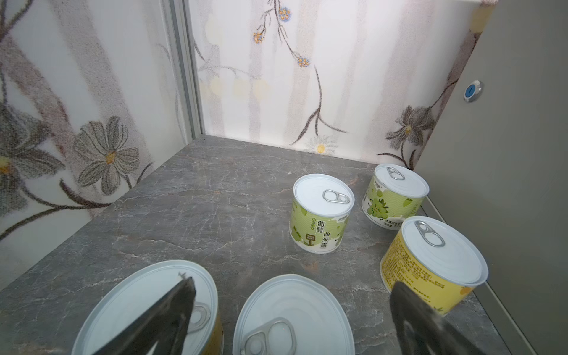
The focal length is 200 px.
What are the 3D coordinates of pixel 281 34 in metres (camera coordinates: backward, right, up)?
(-0.392, -0.017, 0.261)

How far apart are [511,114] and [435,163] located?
4.84 inches

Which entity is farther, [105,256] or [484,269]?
[105,256]

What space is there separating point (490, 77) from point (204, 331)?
15.27 inches

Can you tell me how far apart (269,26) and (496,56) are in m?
0.356

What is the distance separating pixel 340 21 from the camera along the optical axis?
372mm

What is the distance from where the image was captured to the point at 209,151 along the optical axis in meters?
0.413

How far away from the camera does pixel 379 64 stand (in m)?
0.397

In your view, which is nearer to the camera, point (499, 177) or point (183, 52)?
point (499, 177)

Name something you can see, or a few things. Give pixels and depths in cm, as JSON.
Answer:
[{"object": "yellow tin", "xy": [430, 264], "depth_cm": 17.9}]

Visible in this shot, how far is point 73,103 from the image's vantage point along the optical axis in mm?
253

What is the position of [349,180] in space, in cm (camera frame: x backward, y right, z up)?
(-38.4, 11.4, -0.9)

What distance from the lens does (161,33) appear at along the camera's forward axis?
0.365 metres

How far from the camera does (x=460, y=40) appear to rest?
0.364 metres

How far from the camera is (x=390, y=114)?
0.441 meters

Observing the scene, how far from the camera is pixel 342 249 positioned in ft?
0.834

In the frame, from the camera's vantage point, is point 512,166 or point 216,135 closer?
point 512,166

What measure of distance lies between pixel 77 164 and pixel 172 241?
0.174m
